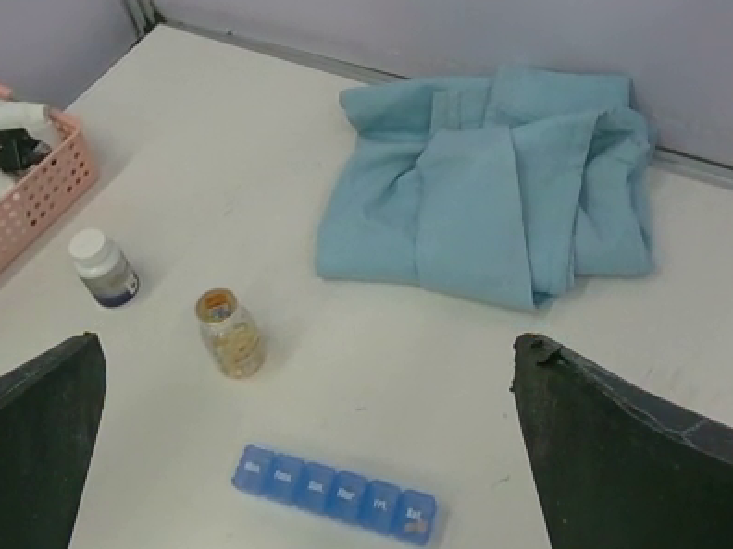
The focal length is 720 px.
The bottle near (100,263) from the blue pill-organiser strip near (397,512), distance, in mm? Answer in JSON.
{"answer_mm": 374}
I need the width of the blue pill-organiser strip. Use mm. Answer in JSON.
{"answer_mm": 36}
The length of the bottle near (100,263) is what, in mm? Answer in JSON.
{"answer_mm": 92}
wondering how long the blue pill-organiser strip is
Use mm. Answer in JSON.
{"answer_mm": 171}
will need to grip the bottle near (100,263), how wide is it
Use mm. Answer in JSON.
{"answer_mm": 48}
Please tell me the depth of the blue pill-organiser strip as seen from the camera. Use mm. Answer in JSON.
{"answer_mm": 579}
